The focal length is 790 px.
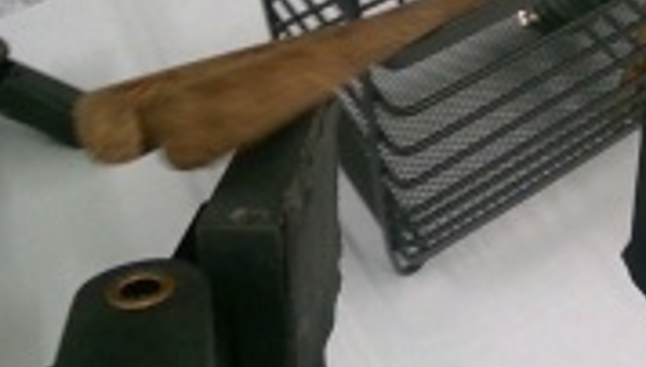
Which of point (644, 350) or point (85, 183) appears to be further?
point (85, 183)

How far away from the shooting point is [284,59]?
8.6 cm

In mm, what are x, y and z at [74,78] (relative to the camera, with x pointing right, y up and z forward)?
(-99, 43, 329)

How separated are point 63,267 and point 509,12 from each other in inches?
7.49

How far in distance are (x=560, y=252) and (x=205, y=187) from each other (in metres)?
0.130

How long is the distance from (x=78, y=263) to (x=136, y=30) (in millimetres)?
104

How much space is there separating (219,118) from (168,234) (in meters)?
0.224

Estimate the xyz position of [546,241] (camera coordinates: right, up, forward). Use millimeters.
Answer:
(78, -20, 272)

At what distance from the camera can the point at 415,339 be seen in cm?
26.0

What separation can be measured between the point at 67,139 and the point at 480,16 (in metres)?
0.188

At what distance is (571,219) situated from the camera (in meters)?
0.275

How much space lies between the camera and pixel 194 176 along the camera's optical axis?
30.0 centimetres

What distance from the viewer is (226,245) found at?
0.070 m

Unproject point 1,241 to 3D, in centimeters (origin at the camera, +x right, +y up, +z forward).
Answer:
(-11.2, -1.9, 29.6)

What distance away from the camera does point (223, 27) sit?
1.098ft

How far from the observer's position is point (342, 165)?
0.291m

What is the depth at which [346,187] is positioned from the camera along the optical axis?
0.292m

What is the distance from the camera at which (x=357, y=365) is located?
25.9 centimetres

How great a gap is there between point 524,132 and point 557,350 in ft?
0.270
